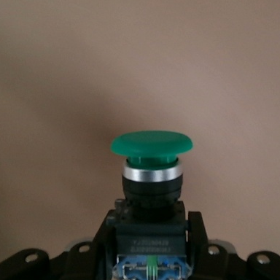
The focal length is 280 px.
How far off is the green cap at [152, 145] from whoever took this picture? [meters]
0.139
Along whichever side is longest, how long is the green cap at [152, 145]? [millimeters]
39
